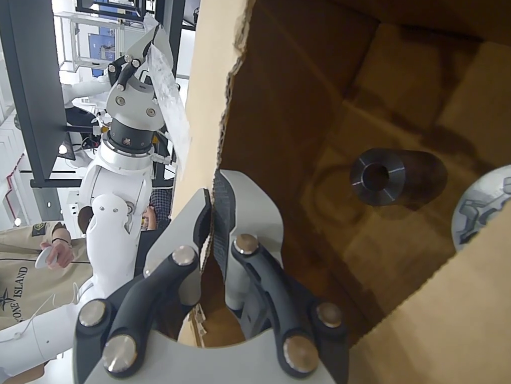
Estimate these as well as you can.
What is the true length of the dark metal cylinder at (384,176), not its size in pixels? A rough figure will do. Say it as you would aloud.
Sixty millimetres

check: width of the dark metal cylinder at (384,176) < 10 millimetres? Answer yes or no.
No

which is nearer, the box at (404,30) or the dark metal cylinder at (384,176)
The dark metal cylinder

